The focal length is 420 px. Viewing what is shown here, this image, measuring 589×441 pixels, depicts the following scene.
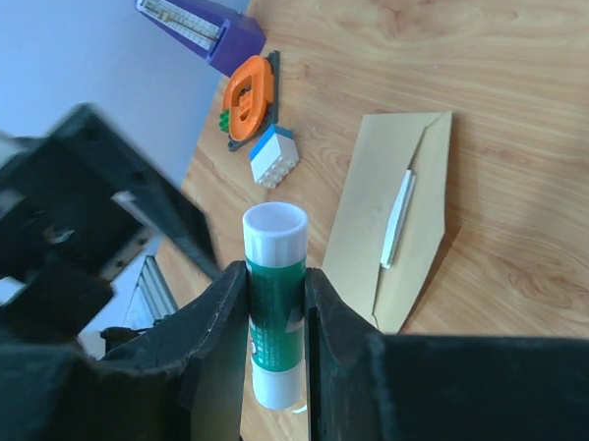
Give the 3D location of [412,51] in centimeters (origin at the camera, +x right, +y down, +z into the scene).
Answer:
(12.5, -17.8, 44.5)

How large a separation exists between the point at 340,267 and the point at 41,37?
2.080 ft

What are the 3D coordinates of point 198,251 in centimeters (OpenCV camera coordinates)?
(-5.2, 1.7, 22.7)

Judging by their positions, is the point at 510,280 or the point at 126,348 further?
the point at 510,280

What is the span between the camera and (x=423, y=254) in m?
0.386

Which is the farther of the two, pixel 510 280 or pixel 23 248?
pixel 510 280

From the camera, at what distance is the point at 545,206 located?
31.0cm

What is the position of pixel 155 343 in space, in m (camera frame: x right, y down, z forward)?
(-0.026, 0.023, 0.080)

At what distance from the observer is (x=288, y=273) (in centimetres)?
12.9

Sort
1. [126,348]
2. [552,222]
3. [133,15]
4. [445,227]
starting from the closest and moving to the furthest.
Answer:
[126,348], [552,222], [445,227], [133,15]

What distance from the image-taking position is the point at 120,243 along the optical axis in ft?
0.889

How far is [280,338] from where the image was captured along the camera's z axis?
0.142 m

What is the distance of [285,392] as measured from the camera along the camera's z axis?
0.157 m

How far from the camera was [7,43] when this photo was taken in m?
0.679

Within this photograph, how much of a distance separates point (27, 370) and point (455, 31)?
0.457m

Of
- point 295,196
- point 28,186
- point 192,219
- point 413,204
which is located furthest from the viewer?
point 295,196

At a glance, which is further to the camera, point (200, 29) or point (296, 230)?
point (200, 29)

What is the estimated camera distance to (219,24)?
689 mm

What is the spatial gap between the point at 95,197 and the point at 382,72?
35.2 cm

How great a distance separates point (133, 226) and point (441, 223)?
25.5 centimetres

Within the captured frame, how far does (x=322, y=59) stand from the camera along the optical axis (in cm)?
57.2

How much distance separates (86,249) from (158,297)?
63.3 cm

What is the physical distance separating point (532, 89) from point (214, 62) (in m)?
0.529
